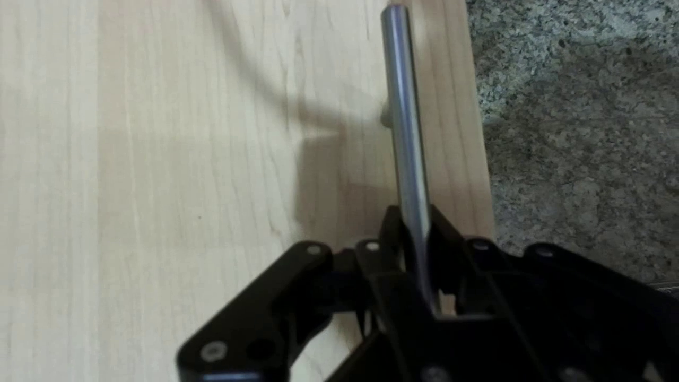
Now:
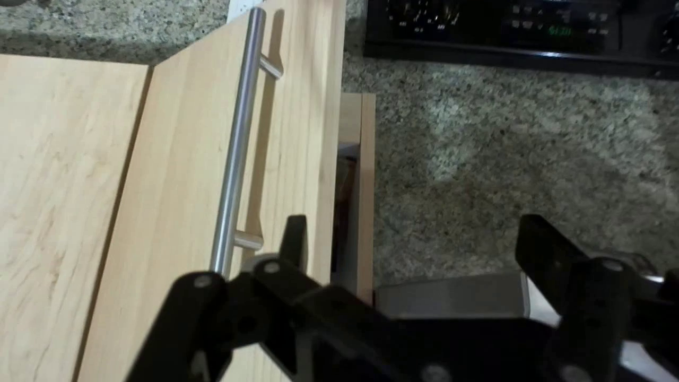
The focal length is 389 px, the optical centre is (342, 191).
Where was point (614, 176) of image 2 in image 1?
out of view
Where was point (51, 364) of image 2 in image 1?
out of view
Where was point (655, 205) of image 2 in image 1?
out of view
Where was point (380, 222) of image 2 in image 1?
hidden
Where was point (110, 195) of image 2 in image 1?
out of view
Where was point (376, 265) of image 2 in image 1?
hidden
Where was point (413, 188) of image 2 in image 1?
hidden
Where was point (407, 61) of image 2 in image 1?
out of view
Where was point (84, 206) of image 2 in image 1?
out of view
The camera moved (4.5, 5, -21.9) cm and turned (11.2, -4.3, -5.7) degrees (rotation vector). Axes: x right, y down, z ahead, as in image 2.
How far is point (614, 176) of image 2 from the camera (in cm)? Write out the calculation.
In image 1: out of view, so can't triangulate
Depth by eye ≈ 74.5 cm
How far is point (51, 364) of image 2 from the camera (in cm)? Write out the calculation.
In image 1: out of view, so can't triangulate
Depth by eye ≈ 33.2 cm
